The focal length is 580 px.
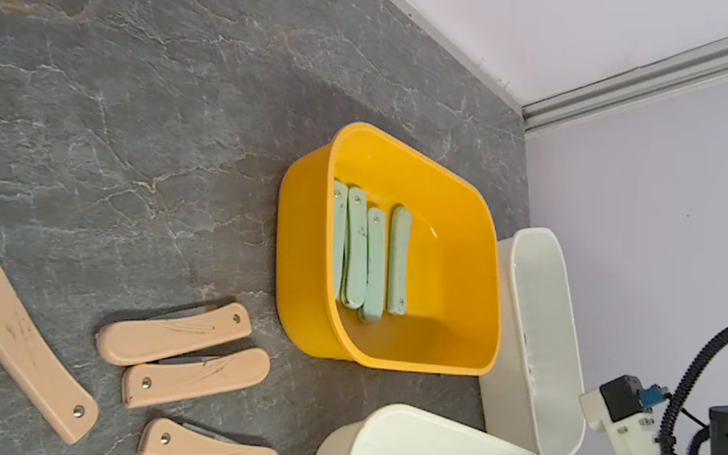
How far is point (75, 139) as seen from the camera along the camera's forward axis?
0.325 m

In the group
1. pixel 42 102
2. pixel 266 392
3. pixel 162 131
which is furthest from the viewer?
pixel 266 392

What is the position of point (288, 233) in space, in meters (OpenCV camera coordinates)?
(-0.053, 0.006, 0.412)

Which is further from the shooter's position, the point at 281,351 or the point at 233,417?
the point at 281,351

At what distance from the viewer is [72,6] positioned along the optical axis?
33.9cm

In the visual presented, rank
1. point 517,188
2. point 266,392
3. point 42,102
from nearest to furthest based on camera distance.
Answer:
1. point 42,102
2. point 266,392
3. point 517,188

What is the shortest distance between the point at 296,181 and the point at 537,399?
43.7cm

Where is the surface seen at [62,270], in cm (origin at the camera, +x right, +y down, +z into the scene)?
(-15.6, 2.2, 30.6)

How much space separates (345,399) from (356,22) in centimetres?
32.5

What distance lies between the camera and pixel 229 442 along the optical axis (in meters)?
0.355

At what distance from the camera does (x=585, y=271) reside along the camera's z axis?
831 mm

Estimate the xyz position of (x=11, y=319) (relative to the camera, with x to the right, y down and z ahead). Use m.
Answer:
(-0.163, 0.041, 0.272)

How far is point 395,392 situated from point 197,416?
205mm

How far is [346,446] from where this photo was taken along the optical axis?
378mm

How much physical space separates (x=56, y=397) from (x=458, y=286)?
1.237ft

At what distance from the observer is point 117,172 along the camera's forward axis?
0.340 m

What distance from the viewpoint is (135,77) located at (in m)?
0.361

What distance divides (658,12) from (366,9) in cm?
37.8

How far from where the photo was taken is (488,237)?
22.25 inches

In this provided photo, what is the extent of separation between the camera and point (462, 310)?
56.0 centimetres

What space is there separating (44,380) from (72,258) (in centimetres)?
6.2

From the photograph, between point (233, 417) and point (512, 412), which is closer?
point (233, 417)
